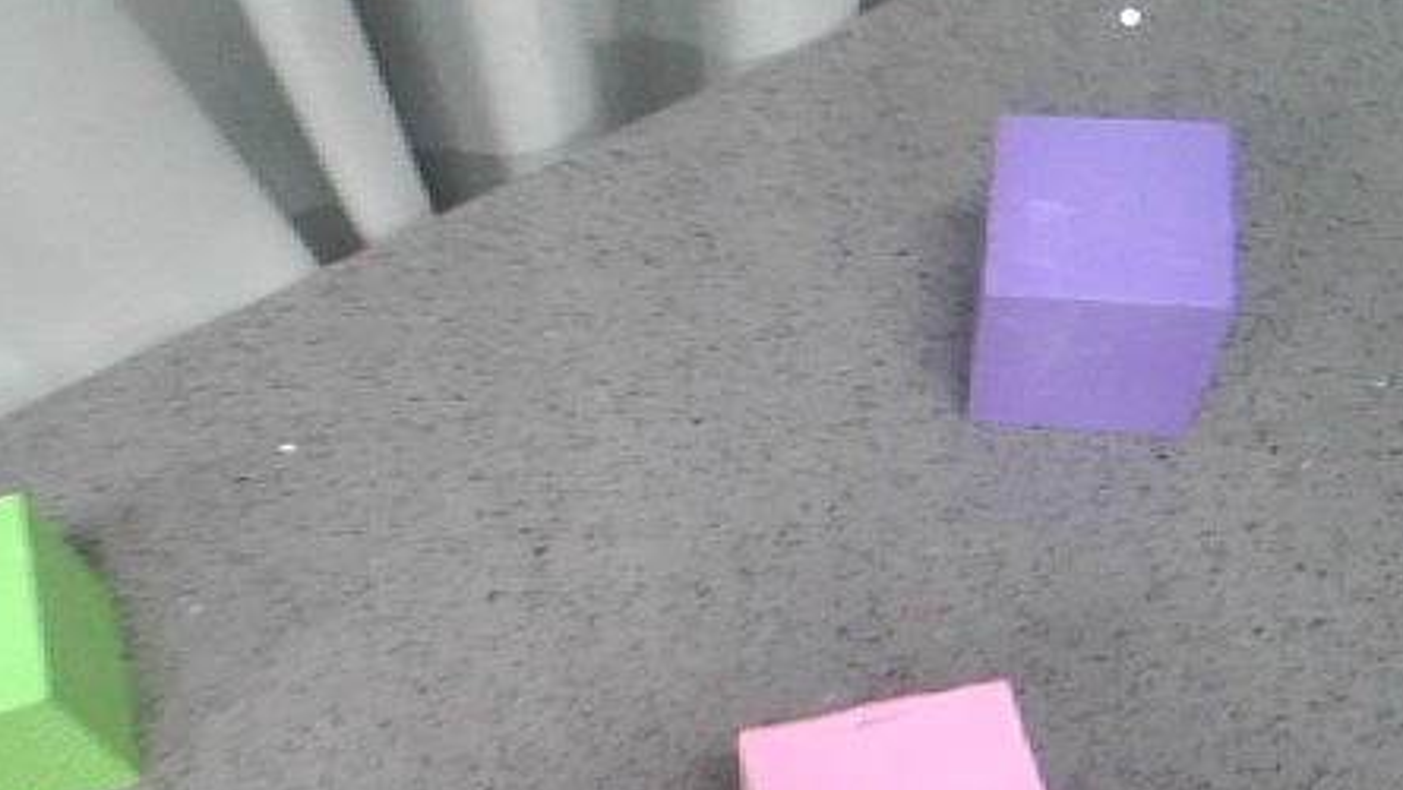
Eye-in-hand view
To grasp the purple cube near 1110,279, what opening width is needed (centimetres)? 6.0 centimetres.
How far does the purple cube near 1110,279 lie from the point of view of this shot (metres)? 0.387 metres.
